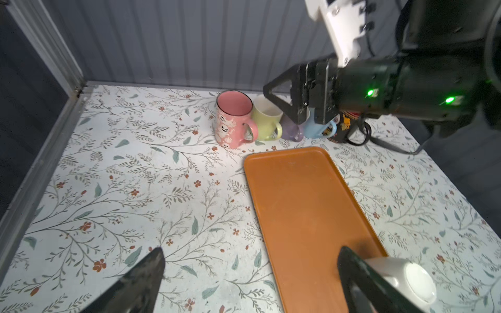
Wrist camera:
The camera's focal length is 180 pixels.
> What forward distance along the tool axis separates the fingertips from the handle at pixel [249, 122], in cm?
32.9 centimetres
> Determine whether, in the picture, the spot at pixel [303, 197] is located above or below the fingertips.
Above
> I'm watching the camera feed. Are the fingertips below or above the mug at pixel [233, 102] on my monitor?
Below
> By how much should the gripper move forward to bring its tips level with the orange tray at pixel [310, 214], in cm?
25.4 centimetres
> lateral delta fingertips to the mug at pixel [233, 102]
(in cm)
3.7 centimetres left
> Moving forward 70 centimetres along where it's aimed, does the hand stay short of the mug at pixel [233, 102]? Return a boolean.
False
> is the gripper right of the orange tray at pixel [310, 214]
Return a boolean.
False
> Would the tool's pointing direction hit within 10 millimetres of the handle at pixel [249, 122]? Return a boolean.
False
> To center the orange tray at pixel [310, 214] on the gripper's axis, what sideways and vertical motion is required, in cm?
14.7 centimetres right, 21.6 centimetres down
